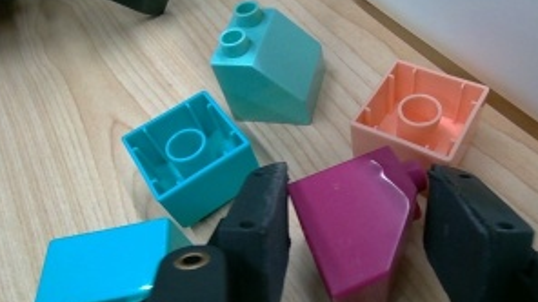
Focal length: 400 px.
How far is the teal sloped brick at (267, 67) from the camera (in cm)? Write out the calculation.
True span ≈ 4.2 cm
Endpoints: (252, 121), (283, 13)
Apparent span = √((283 - 252)² + (121 - 13)²) = 112 px
Depth = focal length × true span / apparent span = 400 × 4.2 / 112 = 15.0 cm
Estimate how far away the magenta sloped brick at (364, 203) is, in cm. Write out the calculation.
True span ≈ 2.7 cm
Endpoints: (348, 161), (394, 276)
Apparent span = √((394 - 348)² + (276 - 161)²) = 124 px
Depth = focal length × true span / apparent span = 400 × 2.7 / 124 = 8.7 cm
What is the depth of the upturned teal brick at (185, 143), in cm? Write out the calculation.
True span ≈ 3.5 cm
Endpoints: (164, 112), (224, 202)
Apparent span = √((224 - 164)² + (202 - 112)²) = 108 px
Depth = focal length × true span / apparent span = 400 × 3.5 / 108 = 13.0 cm
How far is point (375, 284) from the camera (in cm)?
8.6
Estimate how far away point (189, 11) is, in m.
0.20
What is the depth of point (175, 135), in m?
0.13
